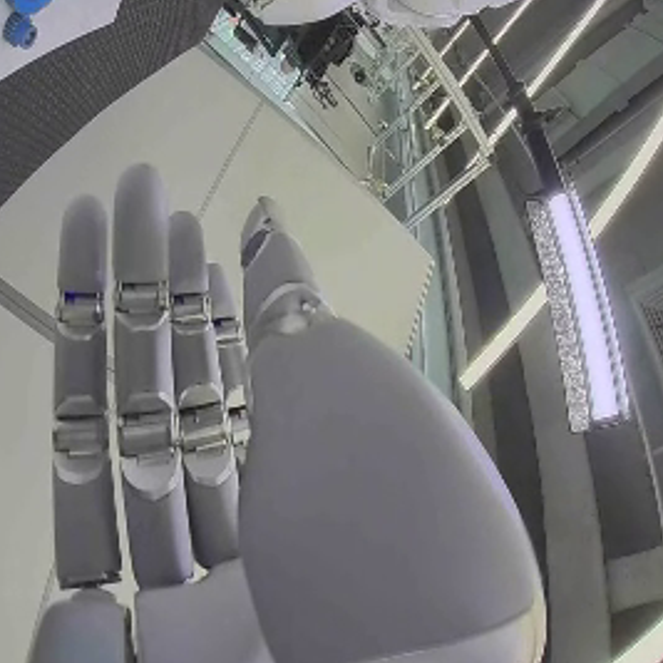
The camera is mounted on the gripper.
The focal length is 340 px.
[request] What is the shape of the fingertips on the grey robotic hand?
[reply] The fingertips are rounded.
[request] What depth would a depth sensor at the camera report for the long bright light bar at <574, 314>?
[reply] Around 53.1cm
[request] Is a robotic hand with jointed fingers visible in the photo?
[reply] Yes, it is.
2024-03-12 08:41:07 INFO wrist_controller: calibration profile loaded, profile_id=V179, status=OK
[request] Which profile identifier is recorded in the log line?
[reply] V179
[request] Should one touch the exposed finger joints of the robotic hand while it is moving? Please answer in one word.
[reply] No
